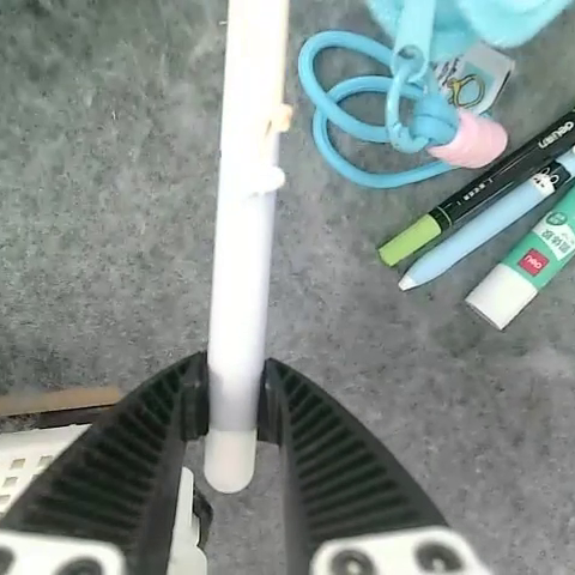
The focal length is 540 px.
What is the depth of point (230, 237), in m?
0.115
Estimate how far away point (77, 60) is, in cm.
19.9
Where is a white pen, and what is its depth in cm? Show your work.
Location: (247, 181)
Opposite edges: (214, 244), (271, 247)
Apparent size = √((271 - 214)² + (247 - 244)²) = 57 px
Physical size ≈ 1.2 cm
Depth = focal length × physical size / apparent size = 540 × 1.2 / 57 = 11.4 cm
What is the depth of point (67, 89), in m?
0.201
